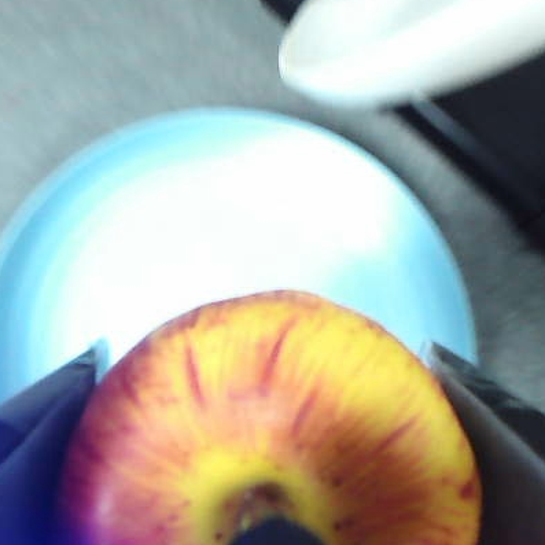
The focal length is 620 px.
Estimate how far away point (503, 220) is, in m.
0.272
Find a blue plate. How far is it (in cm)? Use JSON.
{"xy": [190, 209], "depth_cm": 27.0}
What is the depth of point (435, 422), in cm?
9.1
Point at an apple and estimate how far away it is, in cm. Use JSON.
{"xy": [262, 407], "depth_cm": 8.6}
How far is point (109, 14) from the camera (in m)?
0.283
